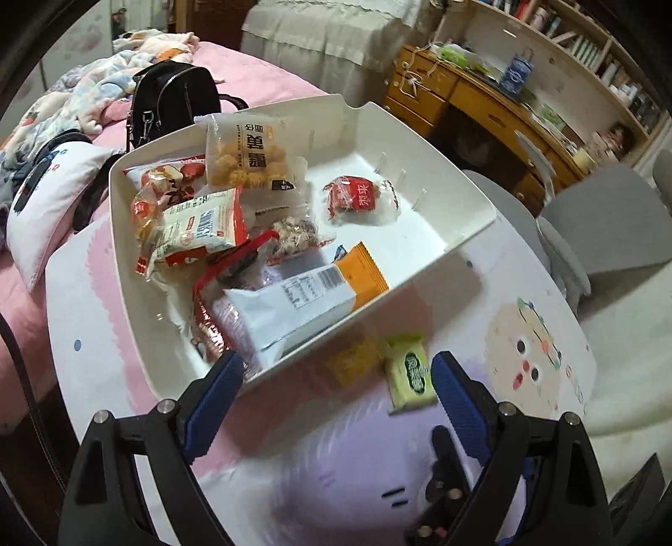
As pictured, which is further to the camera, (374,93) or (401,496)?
(374,93)

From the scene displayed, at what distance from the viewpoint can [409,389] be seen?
0.20 meters

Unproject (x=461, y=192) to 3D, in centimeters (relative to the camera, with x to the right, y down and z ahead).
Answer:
(13.8, -10.0, 24.4)

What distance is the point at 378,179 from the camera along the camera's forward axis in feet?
1.07

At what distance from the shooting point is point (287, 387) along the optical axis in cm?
19.6

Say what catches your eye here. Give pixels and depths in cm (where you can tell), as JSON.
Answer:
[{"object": "black bag", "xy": [168, 101], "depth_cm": 33.5}, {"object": "pink bed", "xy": [262, 78], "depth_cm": 69.1}, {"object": "green packet", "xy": [412, 374], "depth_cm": 20.4}, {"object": "white bin", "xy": [458, 240]}]

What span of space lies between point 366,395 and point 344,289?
9.6 centimetres

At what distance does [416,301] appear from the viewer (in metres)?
0.26

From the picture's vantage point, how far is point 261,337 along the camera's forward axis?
0.14m

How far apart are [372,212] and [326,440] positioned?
0.24 m

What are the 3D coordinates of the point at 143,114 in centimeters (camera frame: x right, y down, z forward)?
(-38.7, -34.3, 32.5)

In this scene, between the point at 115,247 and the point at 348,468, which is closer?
the point at 115,247

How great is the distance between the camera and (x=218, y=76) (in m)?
0.68

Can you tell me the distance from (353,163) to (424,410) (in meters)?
0.32

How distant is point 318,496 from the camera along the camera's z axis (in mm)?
159

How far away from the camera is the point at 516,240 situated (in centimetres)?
34.6

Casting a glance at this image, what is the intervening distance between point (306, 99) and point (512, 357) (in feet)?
1.30
